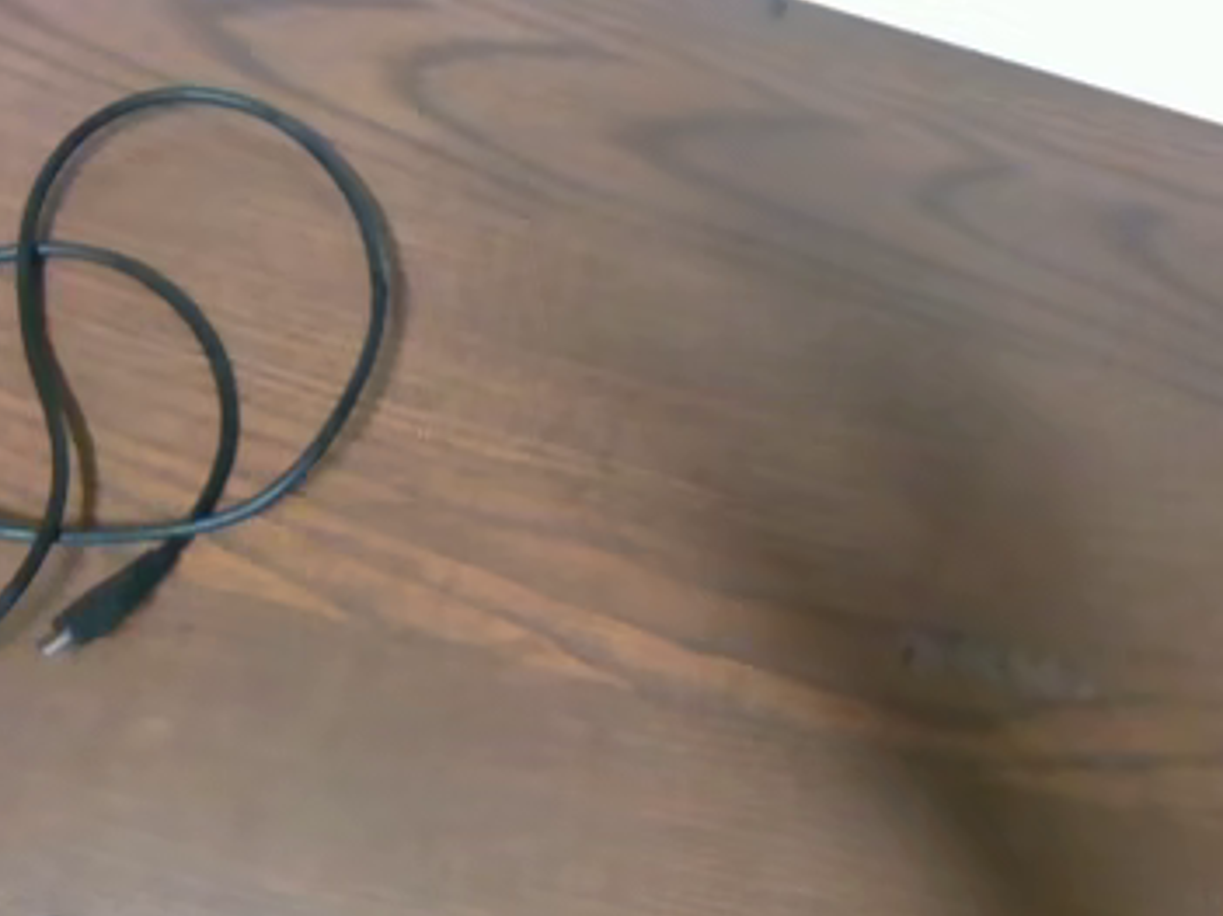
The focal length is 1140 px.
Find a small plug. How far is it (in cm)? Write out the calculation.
Location: (120, 593)
Edge pixels: (44, 649), (179, 556)
Size in pixels = sqrt((179 - 44)^2 + (649 - 556)^2) = 164 px
Real size ≈ 5.6 cm
Distance from the camera = focal length * real size / size in pixels = 1140 * 5.6 / 164 = 38.9 cm
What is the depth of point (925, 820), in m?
0.43
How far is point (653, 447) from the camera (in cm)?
45.9
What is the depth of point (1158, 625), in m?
0.47
